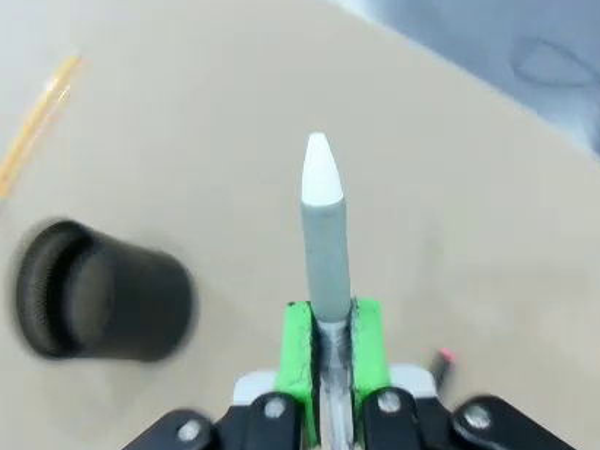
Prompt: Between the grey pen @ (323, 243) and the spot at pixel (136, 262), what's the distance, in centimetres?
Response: 21.8 centimetres

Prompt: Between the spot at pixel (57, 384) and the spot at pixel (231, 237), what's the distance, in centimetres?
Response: 19.0 centimetres

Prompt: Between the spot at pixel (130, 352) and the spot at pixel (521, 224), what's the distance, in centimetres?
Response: 25.6 centimetres

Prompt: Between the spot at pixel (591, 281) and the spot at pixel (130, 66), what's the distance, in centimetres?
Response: 39.0 centimetres

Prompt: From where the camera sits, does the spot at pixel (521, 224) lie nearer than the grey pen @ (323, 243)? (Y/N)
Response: N

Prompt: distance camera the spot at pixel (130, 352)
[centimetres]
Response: 31.5 centimetres

